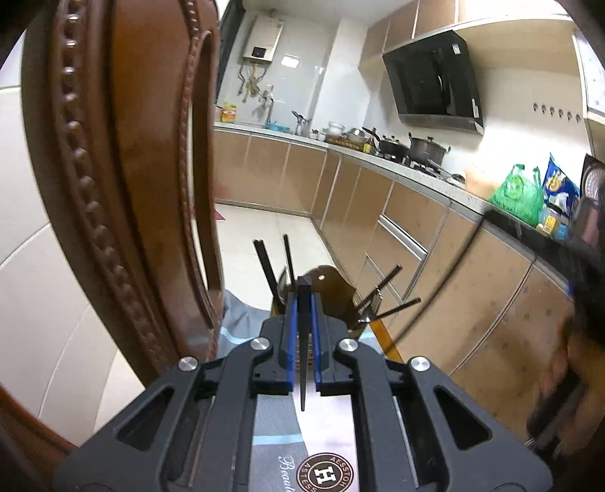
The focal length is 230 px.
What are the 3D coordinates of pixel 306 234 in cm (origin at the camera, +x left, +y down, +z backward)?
(-3.1, -5.6, -206.7)

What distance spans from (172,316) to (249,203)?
2.180 meters

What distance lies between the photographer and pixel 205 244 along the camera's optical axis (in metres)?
0.362

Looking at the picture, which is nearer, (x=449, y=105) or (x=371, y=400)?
(x=371, y=400)

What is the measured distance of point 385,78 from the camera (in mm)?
1844

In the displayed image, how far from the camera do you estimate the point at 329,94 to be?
2.040m

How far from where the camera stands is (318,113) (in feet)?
6.970

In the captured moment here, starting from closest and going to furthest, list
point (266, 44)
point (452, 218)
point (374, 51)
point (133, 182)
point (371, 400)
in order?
point (371, 400) → point (133, 182) → point (452, 218) → point (374, 51) → point (266, 44)

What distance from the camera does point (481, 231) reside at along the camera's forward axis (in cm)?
58.7

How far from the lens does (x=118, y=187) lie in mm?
99

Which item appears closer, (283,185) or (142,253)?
(142,253)

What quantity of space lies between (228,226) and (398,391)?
6.155 ft

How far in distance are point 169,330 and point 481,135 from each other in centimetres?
168.0

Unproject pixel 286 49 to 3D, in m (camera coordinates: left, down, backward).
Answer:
(0.182, -2.148, -1.956)

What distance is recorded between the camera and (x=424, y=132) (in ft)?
5.160

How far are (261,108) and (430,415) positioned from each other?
2731 millimetres

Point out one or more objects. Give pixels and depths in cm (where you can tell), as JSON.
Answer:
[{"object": "thin black chopstick", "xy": [303, 340], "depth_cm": 11.8}, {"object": "cluttered counter", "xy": [378, 146]}, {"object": "wooden utensil holder", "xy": [333, 291], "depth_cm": 37.4}]

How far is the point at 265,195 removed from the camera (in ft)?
7.411
